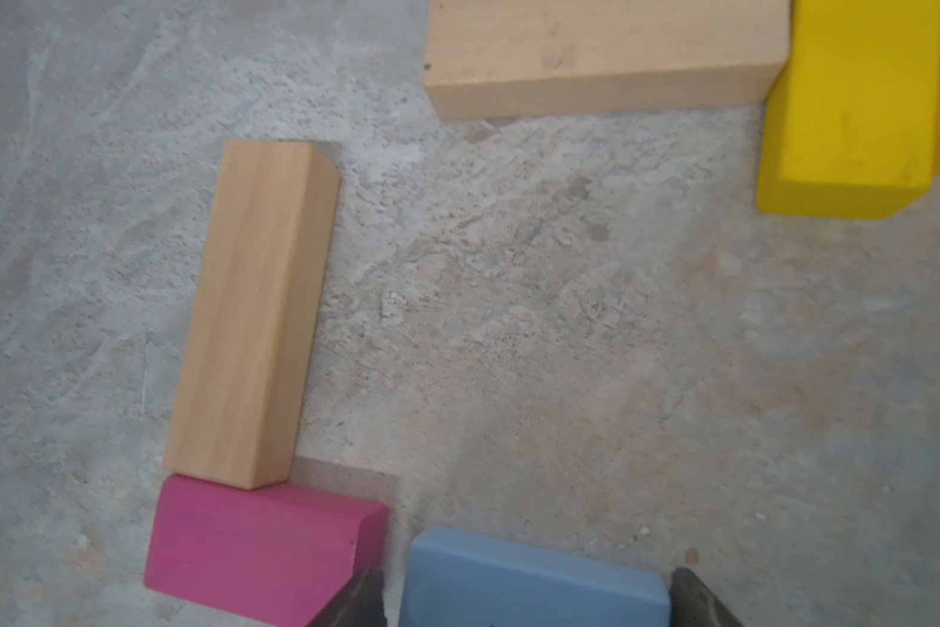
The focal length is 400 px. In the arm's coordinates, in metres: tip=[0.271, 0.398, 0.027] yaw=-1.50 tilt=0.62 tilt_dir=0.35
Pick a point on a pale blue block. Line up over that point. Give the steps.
Pale blue block: at (521, 619)
Where the gripper would land: (524, 585)
Error right in the image ≈ 0.001 m
Error up in the image ≈ -0.003 m
Image right, in the arm's axes = (cos(yaw), sin(yaw)) = (cos(-1.50), sin(-1.50)) = (0.071, -0.997)
Image up, in the arm's axes = (-sin(yaw), cos(yaw)) = (0.997, 0.071)
Move = error right × image right + error up × image up = 0.001 × (0.071, -0.997) + (-0.003) × (0.997, 0.071) = (-0.003, -0.001) m
Target = tip + move = (0.271, 0.398) + (-0.003, -0.001) = (0.268, 0.397) m
Length of the move = √((-0.003)² + (-0.001)²) = 0.003 m
Lined up before moving (within 0.02 m)? 0.003 < 0.02, so yes
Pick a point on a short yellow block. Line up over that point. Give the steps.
Short yellow block: at (849, 121)
Where the gripper would land: (524, 585)
Error right in the image ≈ 0.073 m
Error up in the image ≈ 0.097 m
Image right, in the arm's axes = (cos(yaw), sin(yaw)) = (cos(-1.50), sin(-1.50)) = (0.071, -0.997)
Image up, in the arm's axes = (-sin(yaw), cos(yaw)) = (0.997, 0.071)
Move = error right × image right + error up × image up = 0.073 × (0.071, -0.997) + 0.097 × (0.997, 0.071) = (0.102, -0.066) m
Target = tip + move = (0.271, 0.398) + (0.102, -0.066) = (0.373, 0.332) m
Length of the move = √(0.102² + (-0.066)²) = 0.121 m
Lined up before moving (within 0.02 m)? 0.121 ≥ 0.02, so no
